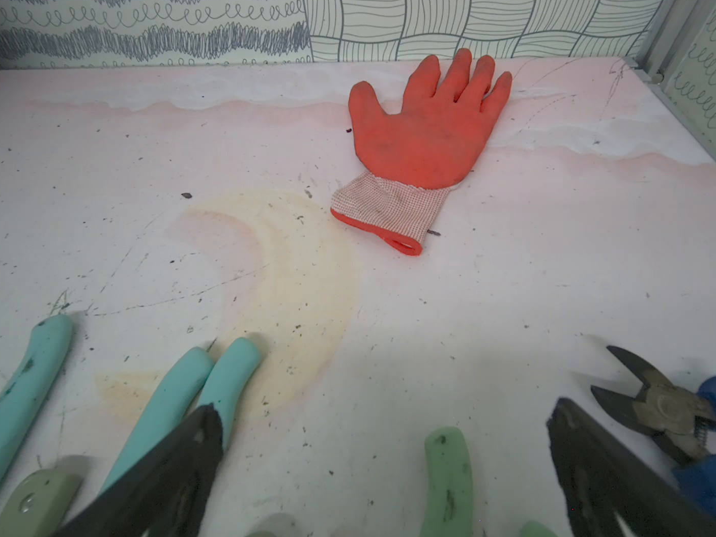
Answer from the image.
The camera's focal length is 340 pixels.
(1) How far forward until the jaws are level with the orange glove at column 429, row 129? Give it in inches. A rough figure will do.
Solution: 8 in
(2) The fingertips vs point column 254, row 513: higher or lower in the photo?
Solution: higher
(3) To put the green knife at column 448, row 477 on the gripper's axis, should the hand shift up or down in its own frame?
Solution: down
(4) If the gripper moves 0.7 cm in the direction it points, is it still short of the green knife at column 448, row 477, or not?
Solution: yes
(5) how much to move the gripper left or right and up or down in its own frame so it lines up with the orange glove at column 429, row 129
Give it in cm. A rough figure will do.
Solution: right 4 cm, up 3 cm
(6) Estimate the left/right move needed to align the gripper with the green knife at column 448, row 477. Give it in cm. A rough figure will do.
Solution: right 3 cm
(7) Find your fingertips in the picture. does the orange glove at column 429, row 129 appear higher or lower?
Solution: higher
